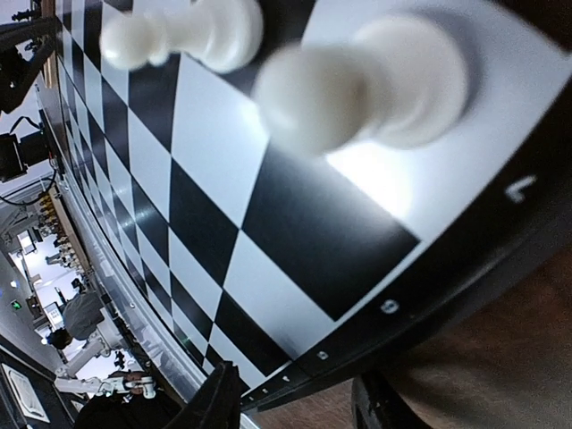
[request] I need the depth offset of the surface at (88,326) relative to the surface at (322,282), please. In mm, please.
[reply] The extra depth of the surface at (88,326) over the surface at (322,282) is 2255 mm.
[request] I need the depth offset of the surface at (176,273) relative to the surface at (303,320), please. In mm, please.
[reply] The extra depth of the surface at (176,273) over the surface at (303,320) is 51 mm.
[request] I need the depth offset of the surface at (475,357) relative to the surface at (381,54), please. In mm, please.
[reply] The extra depth of the surface at (475,357) over the surface at (381,54) is 31 mm.
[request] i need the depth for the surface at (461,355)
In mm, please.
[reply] The surface at (461,355) lies at roughly 63 mm from the camera.
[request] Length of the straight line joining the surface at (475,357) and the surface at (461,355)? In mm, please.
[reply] distance from the surface at (475,357) to the surface at (461,355) is roughly 4 mm
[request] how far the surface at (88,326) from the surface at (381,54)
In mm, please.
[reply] The direct distance between the surface at (88,326) and the surface at (381,54) works out to 3202 mm.
